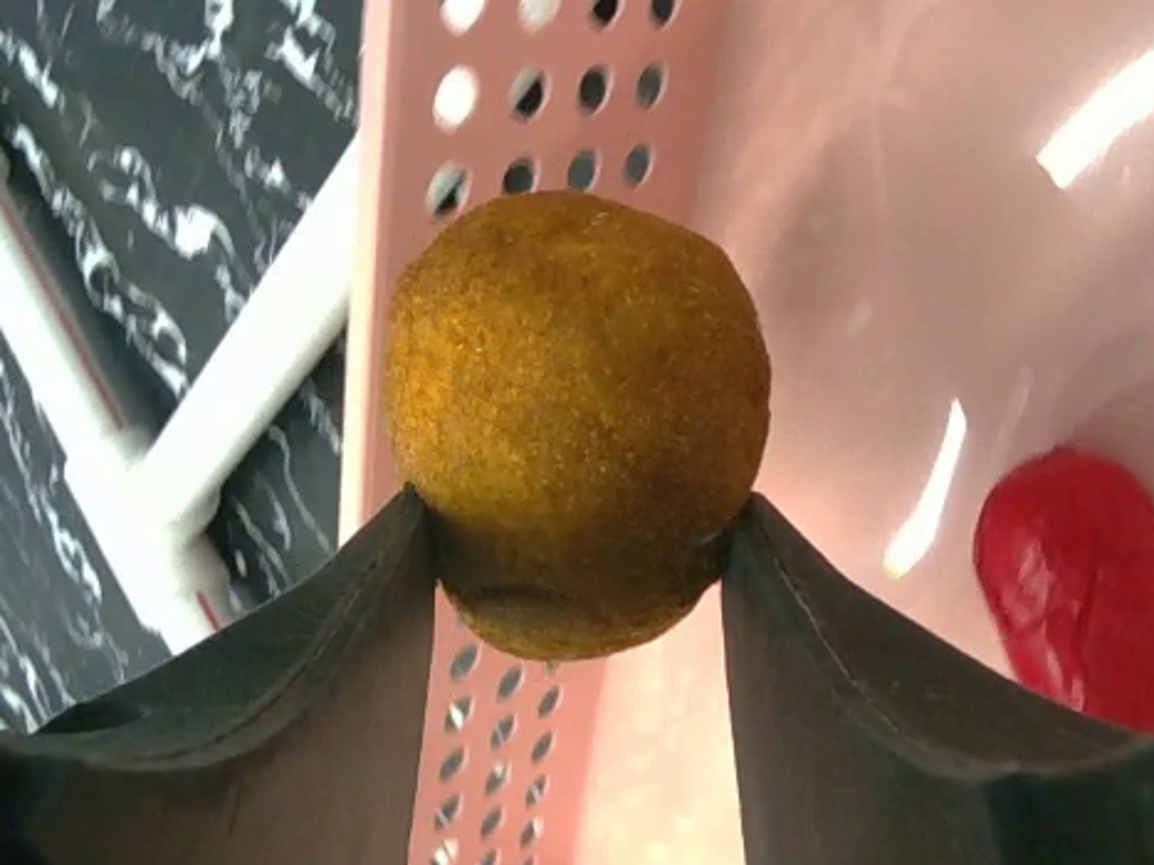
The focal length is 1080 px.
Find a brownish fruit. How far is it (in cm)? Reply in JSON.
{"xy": [574, 399], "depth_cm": 12.1}
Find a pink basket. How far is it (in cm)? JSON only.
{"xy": [1113, 85], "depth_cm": 16.5}
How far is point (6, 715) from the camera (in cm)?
61.5
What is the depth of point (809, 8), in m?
0.192
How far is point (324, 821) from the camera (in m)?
0.083
